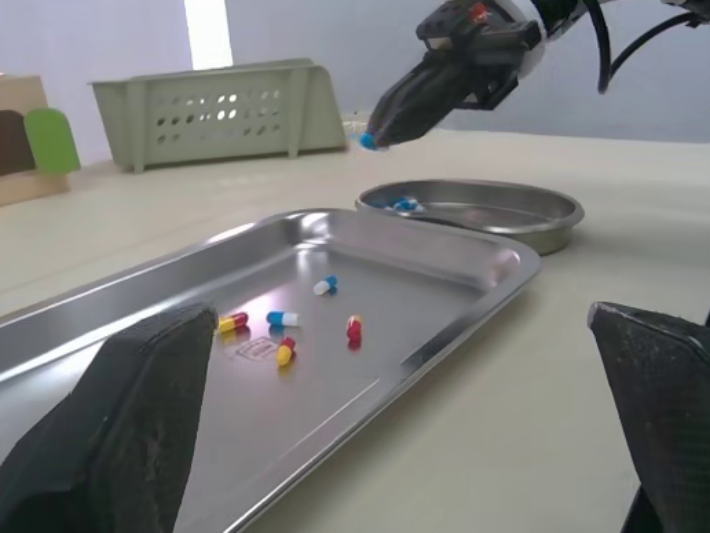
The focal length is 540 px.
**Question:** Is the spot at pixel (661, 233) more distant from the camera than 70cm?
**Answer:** No

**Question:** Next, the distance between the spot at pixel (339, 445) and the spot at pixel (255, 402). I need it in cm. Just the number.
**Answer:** 7

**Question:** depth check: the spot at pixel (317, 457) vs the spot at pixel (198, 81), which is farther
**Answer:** spot at pixel (198, 81)

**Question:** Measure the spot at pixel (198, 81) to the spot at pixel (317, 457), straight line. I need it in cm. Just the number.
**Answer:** 60

